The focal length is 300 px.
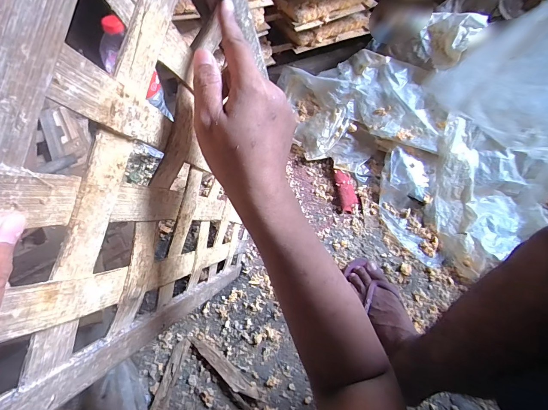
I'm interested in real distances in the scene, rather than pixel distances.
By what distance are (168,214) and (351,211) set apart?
0.52 m

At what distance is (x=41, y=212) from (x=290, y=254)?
6.56 inches

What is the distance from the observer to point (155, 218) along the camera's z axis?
274 mm

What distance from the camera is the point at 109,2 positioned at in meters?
0.16

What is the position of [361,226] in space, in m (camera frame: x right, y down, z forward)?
(0.208, 0.052, 0.722)

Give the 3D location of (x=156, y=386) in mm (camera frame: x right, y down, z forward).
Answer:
(-214, 331, 554)

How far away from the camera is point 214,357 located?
574mm

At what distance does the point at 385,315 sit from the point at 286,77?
2.097 ft

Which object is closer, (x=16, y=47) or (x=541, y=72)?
(x=16, y=47)

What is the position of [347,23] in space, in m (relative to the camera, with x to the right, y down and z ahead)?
(0.190, -0.469, 0.785)

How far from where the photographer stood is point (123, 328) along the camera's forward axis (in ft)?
0.87

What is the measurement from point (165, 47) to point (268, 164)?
0.366 feet

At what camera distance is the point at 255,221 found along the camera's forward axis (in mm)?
241

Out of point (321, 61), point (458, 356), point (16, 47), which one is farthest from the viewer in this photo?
point (321, 61)

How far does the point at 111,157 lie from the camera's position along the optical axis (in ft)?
0.64

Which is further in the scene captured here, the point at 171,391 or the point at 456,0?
the point at 456,0

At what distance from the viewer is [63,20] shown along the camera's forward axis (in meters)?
0.14

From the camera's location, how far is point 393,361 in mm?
523

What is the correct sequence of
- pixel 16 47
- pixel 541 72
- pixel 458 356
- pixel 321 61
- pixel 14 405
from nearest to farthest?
pixel 16 47
pixel 14 405
pixel 458 356
pixel 541 72
pixel 321 61

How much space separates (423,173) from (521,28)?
1.470 ft

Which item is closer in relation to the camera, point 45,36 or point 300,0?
point 45,36

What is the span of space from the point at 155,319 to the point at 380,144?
663mm

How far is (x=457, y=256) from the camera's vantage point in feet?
2.23
